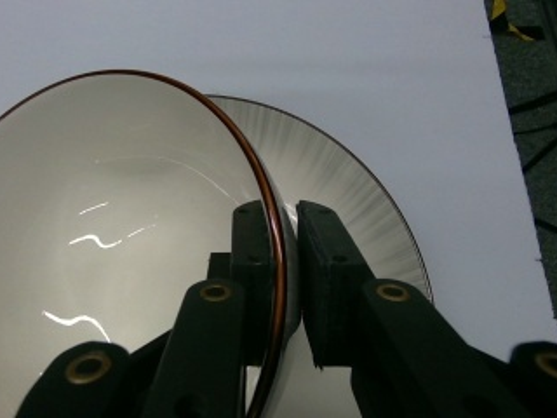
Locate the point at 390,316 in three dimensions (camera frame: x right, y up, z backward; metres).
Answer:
(0.018, -0.018, -0.064)

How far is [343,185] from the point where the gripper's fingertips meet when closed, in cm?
5.4

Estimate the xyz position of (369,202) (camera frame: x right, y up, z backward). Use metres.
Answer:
(0.036, 0.002, -0.153)

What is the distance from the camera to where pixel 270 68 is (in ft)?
0.672

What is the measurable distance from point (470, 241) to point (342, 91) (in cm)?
9.5

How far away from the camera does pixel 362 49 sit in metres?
0.210

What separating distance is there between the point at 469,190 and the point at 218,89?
132 millimetres

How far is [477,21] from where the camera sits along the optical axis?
0.714 feet

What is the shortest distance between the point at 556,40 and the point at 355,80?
1084mm

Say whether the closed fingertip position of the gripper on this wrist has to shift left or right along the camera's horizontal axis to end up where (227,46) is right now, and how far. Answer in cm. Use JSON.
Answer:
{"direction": "left", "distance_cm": 2.9}

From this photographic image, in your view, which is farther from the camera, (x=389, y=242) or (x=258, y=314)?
(x=389, y=242)

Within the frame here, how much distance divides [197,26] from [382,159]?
0.430 feet

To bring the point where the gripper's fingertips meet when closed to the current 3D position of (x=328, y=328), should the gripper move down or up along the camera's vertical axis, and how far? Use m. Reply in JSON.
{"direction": "down", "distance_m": 0.017}

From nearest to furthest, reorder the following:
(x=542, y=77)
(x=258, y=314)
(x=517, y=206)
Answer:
(x=258, y=314) < (x=517, y=206) < (x=542, y=77)

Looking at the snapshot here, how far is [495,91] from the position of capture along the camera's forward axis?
0.653 feet

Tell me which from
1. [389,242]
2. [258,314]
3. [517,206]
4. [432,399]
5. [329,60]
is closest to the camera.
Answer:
[432,399]

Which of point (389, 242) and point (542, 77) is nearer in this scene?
point (389, 242)

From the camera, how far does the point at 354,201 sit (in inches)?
6.17

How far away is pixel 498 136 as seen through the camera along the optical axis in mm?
189

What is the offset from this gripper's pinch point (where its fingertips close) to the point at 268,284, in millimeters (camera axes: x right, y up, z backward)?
(-2, -8, 38)

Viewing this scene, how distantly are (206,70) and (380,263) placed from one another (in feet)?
0.448

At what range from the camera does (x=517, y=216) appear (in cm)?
17.4

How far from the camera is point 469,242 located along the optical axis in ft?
0.556

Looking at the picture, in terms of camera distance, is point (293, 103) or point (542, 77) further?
point (542, 77)

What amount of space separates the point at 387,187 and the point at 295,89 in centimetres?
7.0

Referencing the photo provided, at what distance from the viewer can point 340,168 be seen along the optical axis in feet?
0.514

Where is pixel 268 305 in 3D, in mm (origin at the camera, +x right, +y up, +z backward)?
(-2, -19, -74)
